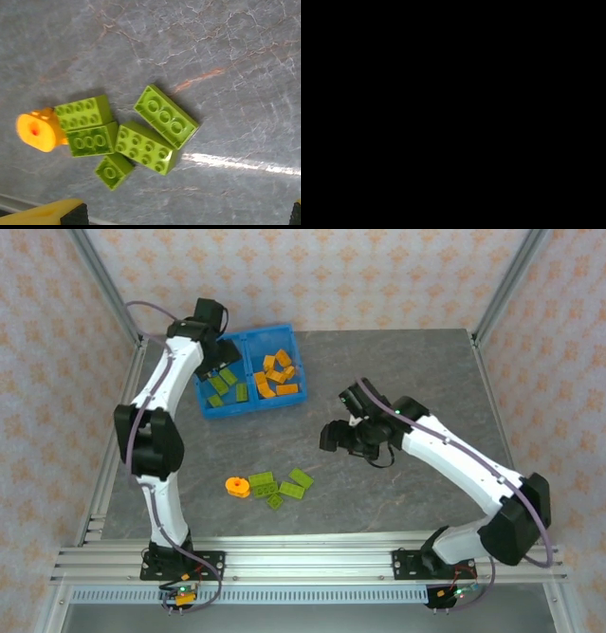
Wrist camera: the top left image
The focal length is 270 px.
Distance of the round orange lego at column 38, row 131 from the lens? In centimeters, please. Around 31.8 centimeters.
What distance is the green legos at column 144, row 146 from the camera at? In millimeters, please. Around 271 millimeters.
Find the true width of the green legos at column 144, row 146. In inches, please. Around 1.4 inches.
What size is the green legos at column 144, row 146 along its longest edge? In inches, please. Around 2.6 inches.
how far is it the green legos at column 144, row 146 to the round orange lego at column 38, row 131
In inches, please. Around 5.6 inches.
